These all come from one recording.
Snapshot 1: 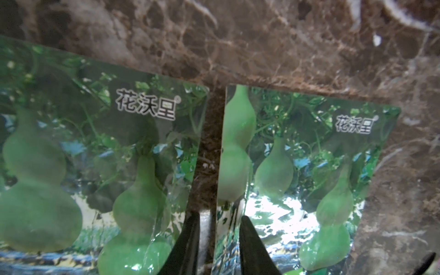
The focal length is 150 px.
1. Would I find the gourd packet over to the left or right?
right
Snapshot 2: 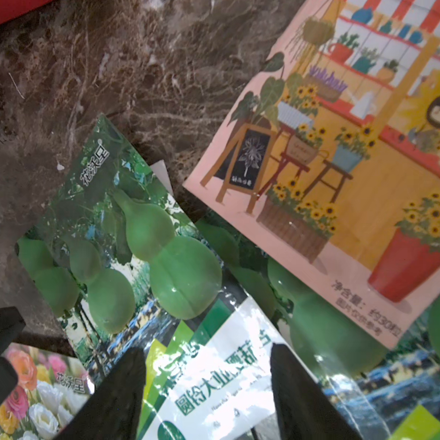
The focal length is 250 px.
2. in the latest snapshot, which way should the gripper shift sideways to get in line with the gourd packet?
left
